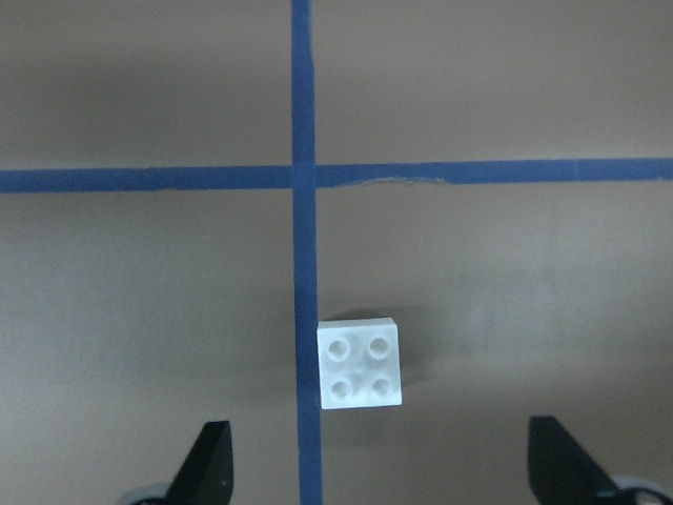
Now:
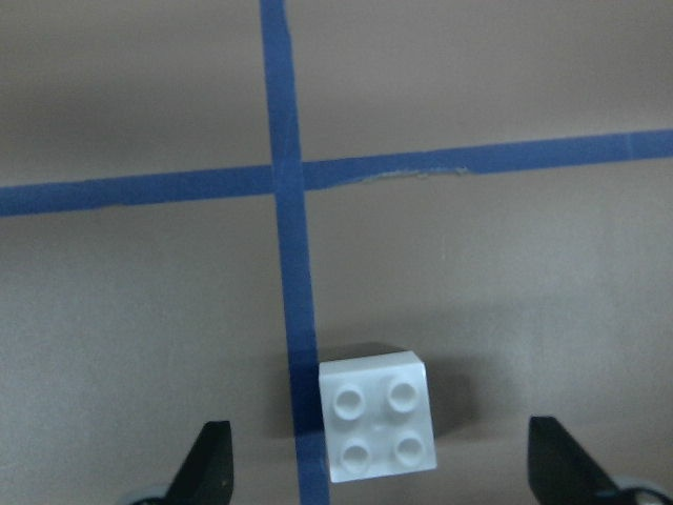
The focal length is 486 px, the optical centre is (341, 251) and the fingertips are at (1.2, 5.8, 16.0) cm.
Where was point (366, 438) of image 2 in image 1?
[349, 377]
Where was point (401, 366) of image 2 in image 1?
[379, 326]
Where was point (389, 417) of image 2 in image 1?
[367, 362]
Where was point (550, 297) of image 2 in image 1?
[502, 284]
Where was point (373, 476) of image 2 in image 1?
[353, 406]
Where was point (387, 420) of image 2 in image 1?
[366, 365]
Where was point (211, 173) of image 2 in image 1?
[245, 168]
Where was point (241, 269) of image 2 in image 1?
[263, 246]
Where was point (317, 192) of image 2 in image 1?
[325, 189]
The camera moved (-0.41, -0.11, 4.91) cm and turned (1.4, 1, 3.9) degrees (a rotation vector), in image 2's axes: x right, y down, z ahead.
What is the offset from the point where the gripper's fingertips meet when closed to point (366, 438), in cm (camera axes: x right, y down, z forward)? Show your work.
Same point in image 1: (349, 377)
Lens distortion: small
With the camera's turn undone = (349, 377) rotated by (-1.4, -1, -3.9) degrees = (350, 389)
Shift in y = 389 - 438 = -49 px
Pixels from centre = 389 - 251 = 138 px
Depth = (focal length * move down - pixels from centre * move ahead) / shift = (486 * (-0.11) - 138 * 4.91) / (-49) = (-53.46 - 677.58) / (-49) = -731.04 / (-49) = 14.9 cm
Right of the camera = (x - centre x) * depth / focal length = (366 - 341) * 14.9 / 486 = 0.8 cm
Down from the camera = (y - centre y) * depth / focal length = (438 - 251) * 14.9 / 486 = 5.7 cm
From the fingertips = (right, down, depth) - fingertips = (0.8, 5.7, 14.9) - (1.2, 5.8, 16.0) = (-0.4, -0.1, -1.1) cm
Would the fingertips close on that exact spot? yes
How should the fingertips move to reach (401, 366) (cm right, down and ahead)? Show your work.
Same point in image 1: (379, 326)
Lens distortion: small
With the camera's turn undone = (379, 326) rotated by (-1.4, -1, -3.9) degrees = (376, 336)
Shift in y = 336 - 366 = -30 px
Pixels from centre = 336 - 251 = 85 px
Depth = (focal length * move down - pixels from centre * move ahead) / shift = (486 * (-0.11) - 85 * 4.91) / (-30) = (-53.46 - 417.35) / (-30) = -470.81 / (-30) = 15.7 cm
Right of the camera = (x - centre x) * depth / focal length = (401 - 341) * 15.7 / 486 = 1.9 cm
Down from the camera = (y - centre y) * depth / focal length = (366 - 251) * 15.7 / 486 = 3.7 cm
From the fingertips = (right, down, depth) - fingertips = (1.9, 3.7, 15.7) - (1.2, 5.8, 16.0) = (0.7, -2.1, -0.3) cm
Would the fingertips close on that exact spot? no
